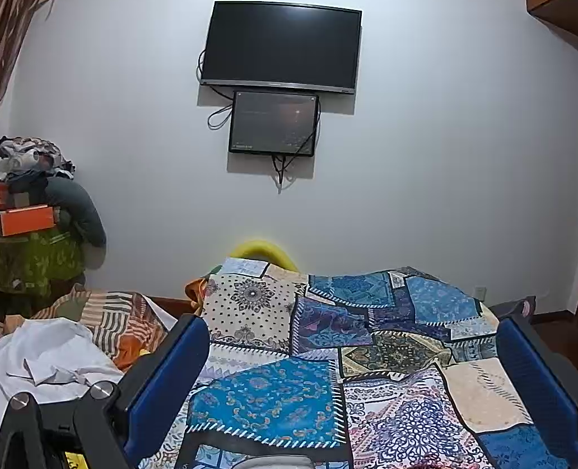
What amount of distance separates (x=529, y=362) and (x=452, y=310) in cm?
88.9

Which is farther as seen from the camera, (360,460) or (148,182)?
(148,182)

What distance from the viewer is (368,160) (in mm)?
1604

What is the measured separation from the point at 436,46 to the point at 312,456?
181.8cm

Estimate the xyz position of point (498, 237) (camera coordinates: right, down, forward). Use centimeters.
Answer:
(117.1, 2.3, 168.7)

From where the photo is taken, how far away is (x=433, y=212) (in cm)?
165.7

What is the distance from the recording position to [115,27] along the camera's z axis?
1458mm

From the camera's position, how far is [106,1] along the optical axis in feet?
4.662

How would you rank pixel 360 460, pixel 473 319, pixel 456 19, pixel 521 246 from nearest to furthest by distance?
pixel 360 460
pixel 473 319
pixel 456 19
pixel 521 246

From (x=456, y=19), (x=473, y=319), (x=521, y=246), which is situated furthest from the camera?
(x=521, y=246)

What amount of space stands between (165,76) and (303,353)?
1484 mm

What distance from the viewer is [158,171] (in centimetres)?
161.6

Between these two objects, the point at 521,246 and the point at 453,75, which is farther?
the point at 521,246

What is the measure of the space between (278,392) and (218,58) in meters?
1.447

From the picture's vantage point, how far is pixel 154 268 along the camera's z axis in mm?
1717

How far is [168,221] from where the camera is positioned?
1.667 metres

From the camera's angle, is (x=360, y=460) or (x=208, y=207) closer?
(x=360, y=460)

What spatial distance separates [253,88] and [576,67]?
2040 mm

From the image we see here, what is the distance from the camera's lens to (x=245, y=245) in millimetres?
1674

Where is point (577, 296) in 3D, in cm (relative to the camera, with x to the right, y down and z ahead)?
(194.9, 46.9, 173.1)

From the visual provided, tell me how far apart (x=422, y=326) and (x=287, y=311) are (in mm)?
336

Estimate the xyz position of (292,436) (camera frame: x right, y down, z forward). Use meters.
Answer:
(-0.006, 0.274, 0.412)

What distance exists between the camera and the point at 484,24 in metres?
1.430
